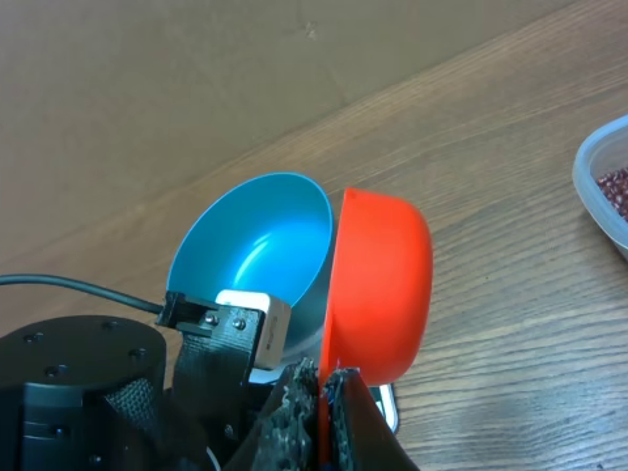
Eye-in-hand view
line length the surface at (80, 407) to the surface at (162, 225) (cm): 53.9
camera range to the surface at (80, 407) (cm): 13.7
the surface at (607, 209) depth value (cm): 26.1
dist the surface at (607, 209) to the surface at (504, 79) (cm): 27.0
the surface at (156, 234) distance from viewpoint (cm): 64.5
